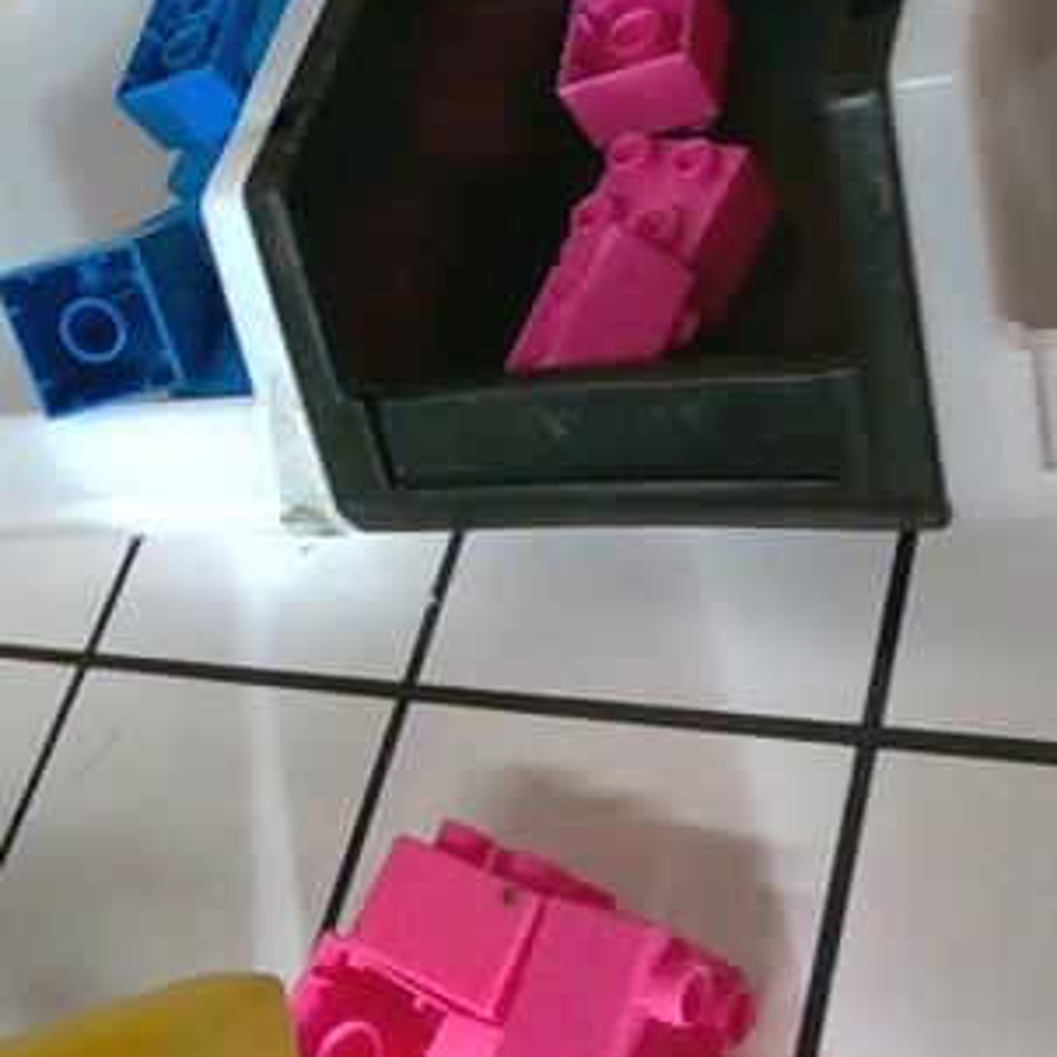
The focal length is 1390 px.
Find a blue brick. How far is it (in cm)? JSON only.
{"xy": [187, 78], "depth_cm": 32.2}
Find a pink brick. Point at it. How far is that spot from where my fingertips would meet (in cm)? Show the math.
Where the fingertips would meet: pixel (701, 1043), depth ≈ 9.3 cm
Pink brick: pixel (645, 43), depth ≈ 30.2 cm
Forward = object depth - fingertip depth = 30.2 - 9.3 = 20.9 cm
Right of the fingertips ≈ -0.8 cm
Down from the fingertips ≈ -14.1 cm
Distance = √(forward² + right² + down²) = √(20.9² + (-0.8)² + (-14.1)²) = 25.2 cm
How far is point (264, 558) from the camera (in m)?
0.318
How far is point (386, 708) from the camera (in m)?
0.280
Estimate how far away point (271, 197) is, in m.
0.242
